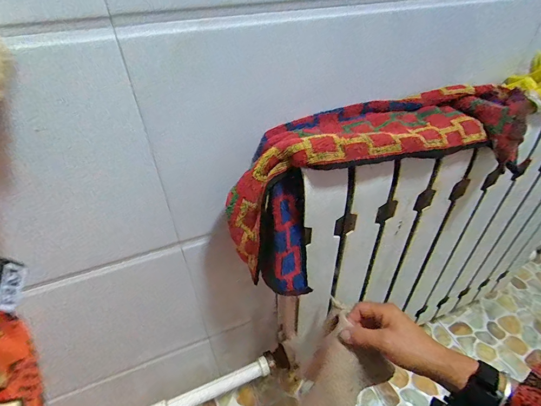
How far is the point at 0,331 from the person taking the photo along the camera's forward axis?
0.706 ft

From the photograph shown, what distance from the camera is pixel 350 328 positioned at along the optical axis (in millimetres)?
436

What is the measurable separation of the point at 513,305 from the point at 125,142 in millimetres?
1225

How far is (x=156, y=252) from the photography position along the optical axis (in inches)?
19.15

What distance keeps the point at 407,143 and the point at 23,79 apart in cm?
39.7

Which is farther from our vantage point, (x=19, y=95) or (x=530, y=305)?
(x=530, y=305)

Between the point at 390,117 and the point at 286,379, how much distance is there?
73.5 centimetres

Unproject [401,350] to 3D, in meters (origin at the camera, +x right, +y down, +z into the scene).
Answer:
(0.166, 0.187, 0.408)

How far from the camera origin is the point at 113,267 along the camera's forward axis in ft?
1.523

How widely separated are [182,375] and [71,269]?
0.549 metres

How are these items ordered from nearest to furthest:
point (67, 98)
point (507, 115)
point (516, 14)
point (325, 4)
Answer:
point (67, 98) → point (325, 4) → point (507, 115) → point (516, 14)

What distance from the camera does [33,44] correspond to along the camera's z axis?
0.943ft

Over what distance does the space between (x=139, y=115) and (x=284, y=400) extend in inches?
30.88

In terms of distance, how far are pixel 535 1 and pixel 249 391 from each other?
38.63 inches

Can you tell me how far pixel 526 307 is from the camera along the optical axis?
102.6 cm

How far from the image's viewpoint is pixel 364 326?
449 mm

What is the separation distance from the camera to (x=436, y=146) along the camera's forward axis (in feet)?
1.294

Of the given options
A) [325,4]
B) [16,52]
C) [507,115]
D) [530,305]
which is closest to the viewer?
[16,52]

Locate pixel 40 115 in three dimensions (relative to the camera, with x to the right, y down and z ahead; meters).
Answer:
(-0.224, -0.086, 0.326)

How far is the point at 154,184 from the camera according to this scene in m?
0.416

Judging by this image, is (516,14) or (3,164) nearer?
(3,164)

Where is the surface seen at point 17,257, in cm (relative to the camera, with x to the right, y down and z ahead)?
(-29.8, 6.4, 39.3)

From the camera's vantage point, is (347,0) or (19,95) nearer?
(19,95)
